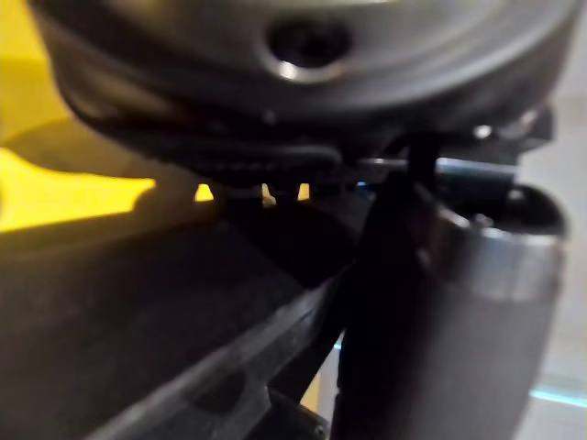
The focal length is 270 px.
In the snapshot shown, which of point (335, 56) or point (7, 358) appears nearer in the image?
point (335, 56)

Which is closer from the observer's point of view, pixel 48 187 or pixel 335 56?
pixel 335 56

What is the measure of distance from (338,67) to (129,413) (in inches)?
3.32

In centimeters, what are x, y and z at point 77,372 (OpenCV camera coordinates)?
(-5.8, 3.5, 6.9)

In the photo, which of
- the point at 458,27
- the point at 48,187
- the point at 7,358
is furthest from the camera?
the point at 48,187

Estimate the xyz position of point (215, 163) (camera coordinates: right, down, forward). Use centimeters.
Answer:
(-2.2, -1.7, 6.6)

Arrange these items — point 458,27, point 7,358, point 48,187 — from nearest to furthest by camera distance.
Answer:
1. point 458,27
2. point 7,358
3. point 48,187

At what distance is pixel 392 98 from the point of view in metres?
0.046

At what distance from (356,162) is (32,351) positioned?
0.312 ft

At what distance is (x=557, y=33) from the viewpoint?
4.6 centimetres

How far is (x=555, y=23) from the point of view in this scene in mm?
44

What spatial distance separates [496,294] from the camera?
4.6cm

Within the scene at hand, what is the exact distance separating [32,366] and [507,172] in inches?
4.56

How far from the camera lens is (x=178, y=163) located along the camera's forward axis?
68mm

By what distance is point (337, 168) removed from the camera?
6.5 cm

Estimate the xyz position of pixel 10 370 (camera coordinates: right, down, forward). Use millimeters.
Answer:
(-72, 33, 65)

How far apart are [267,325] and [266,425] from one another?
0.056m

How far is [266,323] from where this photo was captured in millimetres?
82

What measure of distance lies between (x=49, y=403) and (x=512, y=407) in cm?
9.8

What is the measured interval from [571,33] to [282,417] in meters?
0.145

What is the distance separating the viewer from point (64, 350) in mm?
72

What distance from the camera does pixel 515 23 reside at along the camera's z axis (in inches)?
1.58

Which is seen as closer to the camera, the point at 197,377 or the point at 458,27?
the point at 458,27
